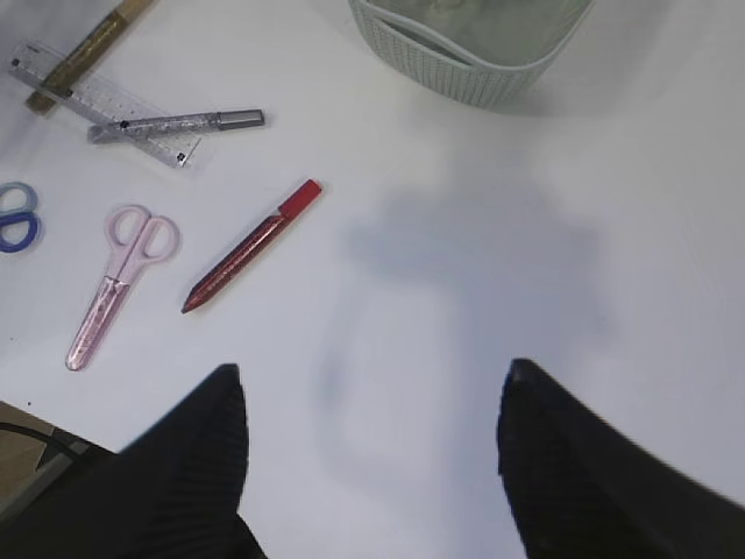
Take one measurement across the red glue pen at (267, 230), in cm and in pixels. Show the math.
Actual span ≈ 13.1 cm
Edges: (182, 311), (318, 183)
Span in pixels = √((318 - 182)² + (311 - 183)²) = 187 px
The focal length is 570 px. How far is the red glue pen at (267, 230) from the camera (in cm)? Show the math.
Distance = focal length · actual span / span in pixels = 570 · 13.1 / 187 = 39.9 cm
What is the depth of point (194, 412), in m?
0.096
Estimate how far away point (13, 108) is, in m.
0.441
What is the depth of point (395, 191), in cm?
41.9
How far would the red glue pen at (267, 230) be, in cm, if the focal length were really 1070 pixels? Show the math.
Distance = focal length · actual span / span in pixels = 1070 · 13.1 / 187 = 75.0 cm
